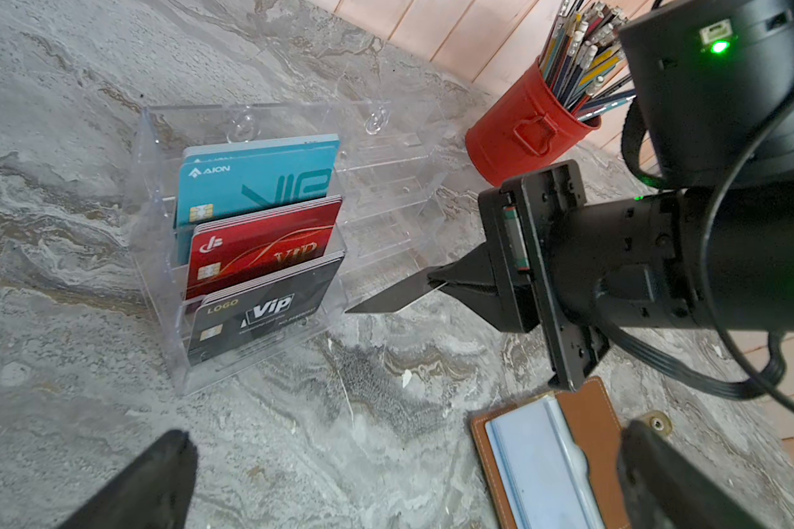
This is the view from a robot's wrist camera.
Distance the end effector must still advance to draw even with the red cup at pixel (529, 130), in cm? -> Approximately 36.7 cm
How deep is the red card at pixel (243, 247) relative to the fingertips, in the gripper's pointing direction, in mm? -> Approximately 127 mm
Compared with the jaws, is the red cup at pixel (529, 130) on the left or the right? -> Right
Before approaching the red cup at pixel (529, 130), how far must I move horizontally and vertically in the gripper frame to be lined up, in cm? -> Right: 13.6 cm and down: 5.0 cm
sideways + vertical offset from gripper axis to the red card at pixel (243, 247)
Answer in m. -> Left: 0.079 m and down: 0.030 m
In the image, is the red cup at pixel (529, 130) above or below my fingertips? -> Above
